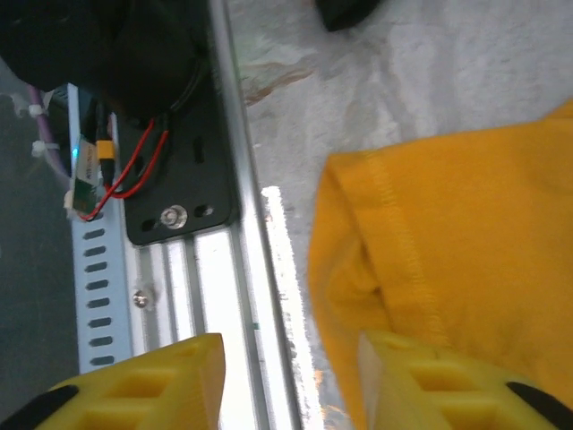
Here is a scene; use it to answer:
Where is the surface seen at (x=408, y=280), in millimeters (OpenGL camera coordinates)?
(54, -29, -155)

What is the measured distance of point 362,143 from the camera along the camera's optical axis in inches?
6.99

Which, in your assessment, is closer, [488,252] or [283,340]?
[488,252]

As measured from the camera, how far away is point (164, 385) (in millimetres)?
68

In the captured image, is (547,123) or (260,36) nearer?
(547,123)

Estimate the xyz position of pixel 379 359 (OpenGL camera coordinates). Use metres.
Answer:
(0.020, -0.031, -0.075)

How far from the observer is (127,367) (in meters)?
0.072

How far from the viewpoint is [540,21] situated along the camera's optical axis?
0.160m

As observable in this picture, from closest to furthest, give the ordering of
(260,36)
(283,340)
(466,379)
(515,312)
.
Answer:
(466,379)
(515,312)
(283,340)
(260,36)

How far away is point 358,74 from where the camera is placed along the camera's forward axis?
0.602 ft

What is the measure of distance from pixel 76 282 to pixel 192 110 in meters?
0.131

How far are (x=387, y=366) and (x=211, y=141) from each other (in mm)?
159

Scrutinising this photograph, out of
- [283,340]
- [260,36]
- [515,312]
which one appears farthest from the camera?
[260,36]

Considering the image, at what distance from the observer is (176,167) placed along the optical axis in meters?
0.202

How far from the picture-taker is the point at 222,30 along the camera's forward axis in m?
0.214

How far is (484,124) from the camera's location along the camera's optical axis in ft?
0.528

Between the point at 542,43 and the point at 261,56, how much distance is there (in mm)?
140

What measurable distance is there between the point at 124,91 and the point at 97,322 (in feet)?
0.449

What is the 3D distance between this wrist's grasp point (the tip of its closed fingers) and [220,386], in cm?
2.1

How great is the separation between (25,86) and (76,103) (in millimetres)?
51

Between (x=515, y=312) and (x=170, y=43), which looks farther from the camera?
(x=170, y=43)

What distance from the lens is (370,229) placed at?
159 millimetres

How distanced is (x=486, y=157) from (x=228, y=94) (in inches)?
5.55

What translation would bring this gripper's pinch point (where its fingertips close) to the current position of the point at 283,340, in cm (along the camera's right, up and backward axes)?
(-0.3, -2.7, -8.2)

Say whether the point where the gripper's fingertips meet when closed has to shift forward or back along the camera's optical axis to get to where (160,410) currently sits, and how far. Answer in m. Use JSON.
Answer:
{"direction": "back", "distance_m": 0.036}

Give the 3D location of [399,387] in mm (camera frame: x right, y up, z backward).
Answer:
(20, -31, -63)

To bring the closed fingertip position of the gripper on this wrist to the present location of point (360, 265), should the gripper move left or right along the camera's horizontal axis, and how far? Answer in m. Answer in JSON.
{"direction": "right", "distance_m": 0.032}
